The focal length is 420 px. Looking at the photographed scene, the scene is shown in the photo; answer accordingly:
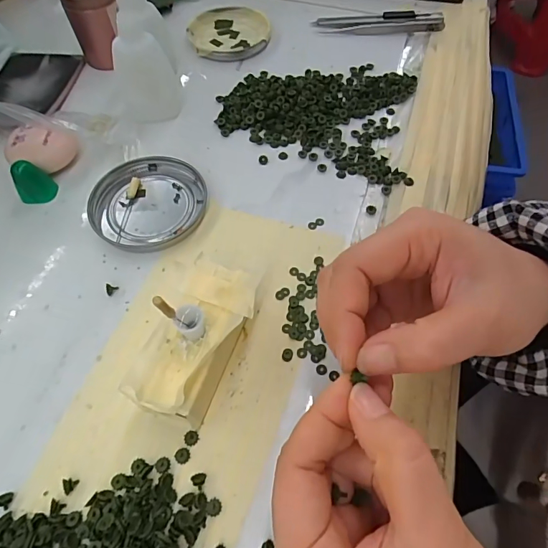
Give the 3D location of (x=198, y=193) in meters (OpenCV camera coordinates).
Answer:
(-0.054, -0.059, 0.302)

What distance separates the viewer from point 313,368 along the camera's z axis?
0.788ft

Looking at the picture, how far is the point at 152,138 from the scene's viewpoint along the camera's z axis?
1.082 feet

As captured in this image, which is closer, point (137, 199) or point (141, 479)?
point (141, 479)

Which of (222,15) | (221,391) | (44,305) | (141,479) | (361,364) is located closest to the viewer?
(361,364)

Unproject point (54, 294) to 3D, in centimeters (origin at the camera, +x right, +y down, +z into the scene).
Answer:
(-13.6, 1.2, 26.8)

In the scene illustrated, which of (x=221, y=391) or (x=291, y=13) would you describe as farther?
(x=291, y=13)

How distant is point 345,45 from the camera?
0.409m

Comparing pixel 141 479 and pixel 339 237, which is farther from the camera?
pixel 339 237

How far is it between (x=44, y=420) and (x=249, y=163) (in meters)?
0.211

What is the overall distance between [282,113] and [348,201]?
9.6cm

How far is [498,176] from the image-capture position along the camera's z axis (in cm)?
83.4

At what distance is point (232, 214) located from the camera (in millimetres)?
294

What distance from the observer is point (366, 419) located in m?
0.157

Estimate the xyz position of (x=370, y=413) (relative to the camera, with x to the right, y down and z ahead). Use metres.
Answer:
(0.036, 0.051, 0.158)

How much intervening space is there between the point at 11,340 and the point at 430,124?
1.091ft

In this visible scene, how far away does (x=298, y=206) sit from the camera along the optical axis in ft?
0.968

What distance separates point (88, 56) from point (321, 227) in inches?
10.83

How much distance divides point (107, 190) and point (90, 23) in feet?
0.537

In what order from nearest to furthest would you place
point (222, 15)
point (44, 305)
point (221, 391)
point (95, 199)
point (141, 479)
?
point (141, 479) < point (221, 391) < point (44, 305) < point (95, 199) < point (222, 15)

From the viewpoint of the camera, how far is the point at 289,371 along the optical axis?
9.45 inches

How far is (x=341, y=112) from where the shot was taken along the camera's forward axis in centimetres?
33.6

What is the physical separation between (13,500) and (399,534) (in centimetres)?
18.2
